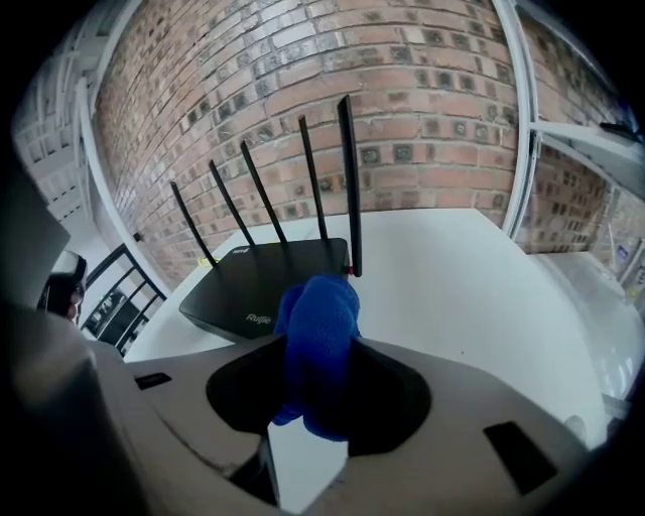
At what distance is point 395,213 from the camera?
0.377m

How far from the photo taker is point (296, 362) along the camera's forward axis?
3.14 inches

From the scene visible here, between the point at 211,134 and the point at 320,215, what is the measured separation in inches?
19.85

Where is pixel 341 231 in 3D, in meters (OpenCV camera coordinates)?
(0.047, -0.064, 0.360)

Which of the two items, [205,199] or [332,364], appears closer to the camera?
[332,364]

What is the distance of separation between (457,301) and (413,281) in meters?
0.065

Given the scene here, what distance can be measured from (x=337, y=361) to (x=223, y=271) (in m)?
0.248

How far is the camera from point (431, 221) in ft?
1.023

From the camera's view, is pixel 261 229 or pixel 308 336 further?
pixel 261 229

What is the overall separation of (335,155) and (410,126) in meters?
0.199

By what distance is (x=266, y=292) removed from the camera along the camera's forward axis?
17.8cm

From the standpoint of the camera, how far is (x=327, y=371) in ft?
0.249

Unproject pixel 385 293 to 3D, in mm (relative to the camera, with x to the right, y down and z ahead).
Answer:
(87, 49, 195)

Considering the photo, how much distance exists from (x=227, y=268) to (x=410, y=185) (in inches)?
18.24

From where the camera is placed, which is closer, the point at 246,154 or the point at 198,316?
the point at 198,316

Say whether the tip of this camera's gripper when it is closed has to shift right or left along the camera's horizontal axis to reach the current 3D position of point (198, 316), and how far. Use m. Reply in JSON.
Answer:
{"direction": "left", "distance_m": 0.161}

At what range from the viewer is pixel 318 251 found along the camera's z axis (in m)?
0.225

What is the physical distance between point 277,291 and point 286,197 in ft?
1.175

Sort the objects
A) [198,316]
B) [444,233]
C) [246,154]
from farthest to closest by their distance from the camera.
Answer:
[444,233]
[246,154]
[198,316]

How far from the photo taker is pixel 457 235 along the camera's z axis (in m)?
0.252

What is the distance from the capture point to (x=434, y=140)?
259 mm

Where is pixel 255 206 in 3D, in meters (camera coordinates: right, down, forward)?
(-0.229, -0.180, 0.489)

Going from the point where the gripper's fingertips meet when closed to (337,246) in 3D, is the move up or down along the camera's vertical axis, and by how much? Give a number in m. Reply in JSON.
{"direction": "up", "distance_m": 0.070}

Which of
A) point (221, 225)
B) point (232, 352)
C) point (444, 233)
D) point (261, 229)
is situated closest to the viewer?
point (232, 352)

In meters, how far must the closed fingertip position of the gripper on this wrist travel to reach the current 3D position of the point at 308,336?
0.025

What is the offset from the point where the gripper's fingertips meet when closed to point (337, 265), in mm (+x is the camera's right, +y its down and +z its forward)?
(27, -43, 84)

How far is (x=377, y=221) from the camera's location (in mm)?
361
